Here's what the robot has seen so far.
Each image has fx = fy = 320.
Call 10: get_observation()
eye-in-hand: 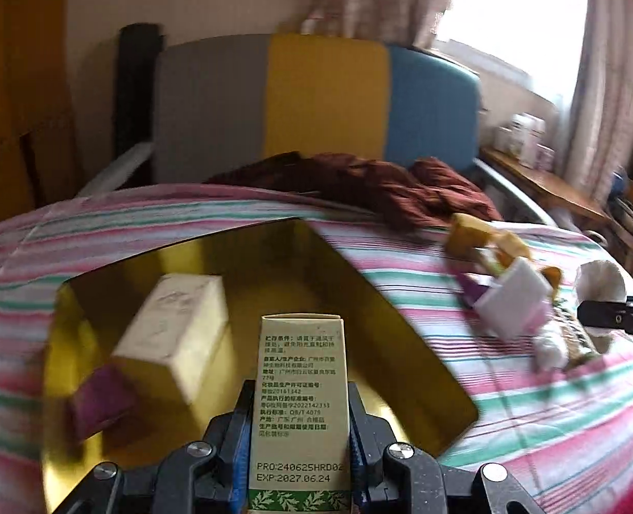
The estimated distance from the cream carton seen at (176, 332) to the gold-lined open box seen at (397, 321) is 168 mm.
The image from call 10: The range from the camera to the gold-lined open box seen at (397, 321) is 242 mm.
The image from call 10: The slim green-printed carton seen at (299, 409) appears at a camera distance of 90 mm.
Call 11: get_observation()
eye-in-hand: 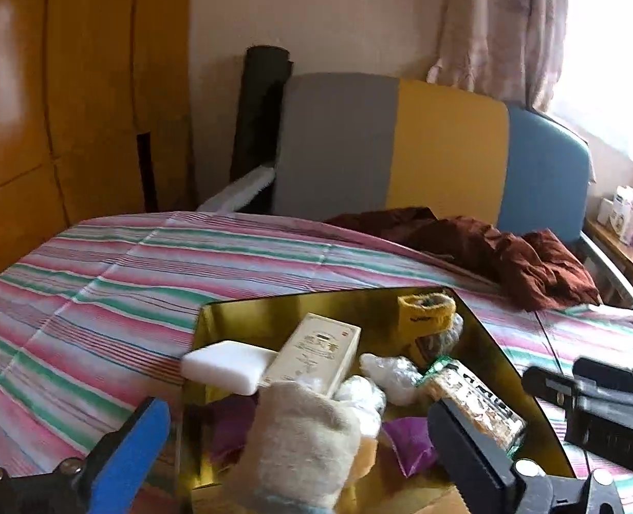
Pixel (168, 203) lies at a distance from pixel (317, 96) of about 791 mm.
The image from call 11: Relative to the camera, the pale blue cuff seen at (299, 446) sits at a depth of 125 mm.
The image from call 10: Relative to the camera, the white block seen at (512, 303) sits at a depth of 298 mm.
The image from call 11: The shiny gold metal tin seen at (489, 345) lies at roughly 258 mm from the camera.
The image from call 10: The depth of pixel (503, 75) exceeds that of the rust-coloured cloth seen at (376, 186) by 647 mm.
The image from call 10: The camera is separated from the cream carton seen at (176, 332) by 203 mm.
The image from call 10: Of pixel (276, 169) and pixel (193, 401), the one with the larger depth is pixel (276, 169).
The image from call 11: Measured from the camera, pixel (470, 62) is 838 mm away.
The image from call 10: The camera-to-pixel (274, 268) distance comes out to 355 mm.
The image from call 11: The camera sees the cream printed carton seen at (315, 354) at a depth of 238 mm.
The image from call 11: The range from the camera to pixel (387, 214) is 623 mm.
